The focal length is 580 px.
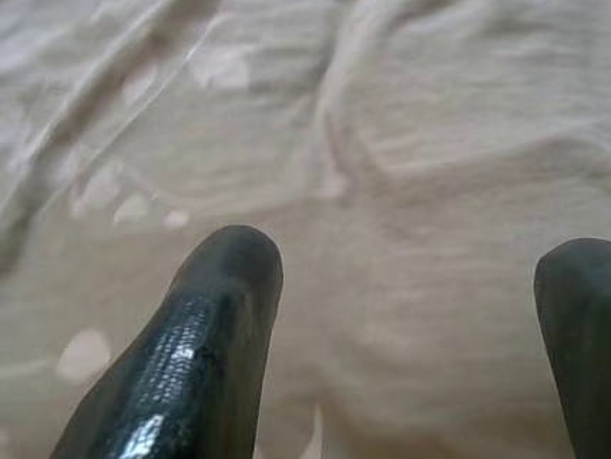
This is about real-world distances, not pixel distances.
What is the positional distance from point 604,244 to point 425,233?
0.153 metres

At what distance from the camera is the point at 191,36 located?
308 mm

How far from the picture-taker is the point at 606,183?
24.0cm

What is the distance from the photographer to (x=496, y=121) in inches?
10.31

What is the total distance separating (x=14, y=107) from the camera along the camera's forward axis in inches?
11.80

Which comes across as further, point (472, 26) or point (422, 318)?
point (472, 26)

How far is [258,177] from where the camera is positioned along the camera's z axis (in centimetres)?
26.6

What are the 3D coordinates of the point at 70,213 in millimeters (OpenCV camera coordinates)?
(-105, -7, 269)

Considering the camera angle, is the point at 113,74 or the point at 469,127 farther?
the point at 113,74

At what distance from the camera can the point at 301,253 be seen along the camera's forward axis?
0.247 m

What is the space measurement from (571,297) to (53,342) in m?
0.216

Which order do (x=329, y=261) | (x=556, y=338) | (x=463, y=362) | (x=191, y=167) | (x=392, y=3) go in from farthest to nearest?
(x=392, y=3) > (x=191, y=167) > (x=329, y=261) > (x=463, y=362) > (x=556, y=338)

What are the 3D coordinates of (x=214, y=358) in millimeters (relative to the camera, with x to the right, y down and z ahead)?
(-10, 15, 66)

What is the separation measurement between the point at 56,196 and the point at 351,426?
0.169 meters

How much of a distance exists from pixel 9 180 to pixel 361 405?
0.192 m

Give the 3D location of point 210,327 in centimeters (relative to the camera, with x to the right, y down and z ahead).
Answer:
(-1.1, 1.2, 6.9)

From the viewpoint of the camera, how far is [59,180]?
0.278m

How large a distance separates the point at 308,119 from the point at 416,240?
8.2 centimetres

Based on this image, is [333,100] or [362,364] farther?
[333,100]

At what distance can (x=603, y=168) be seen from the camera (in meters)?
0.243

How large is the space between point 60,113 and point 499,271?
22.3 centimetres

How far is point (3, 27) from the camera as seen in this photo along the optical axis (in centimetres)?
32.6

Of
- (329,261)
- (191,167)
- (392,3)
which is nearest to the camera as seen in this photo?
(329,261)
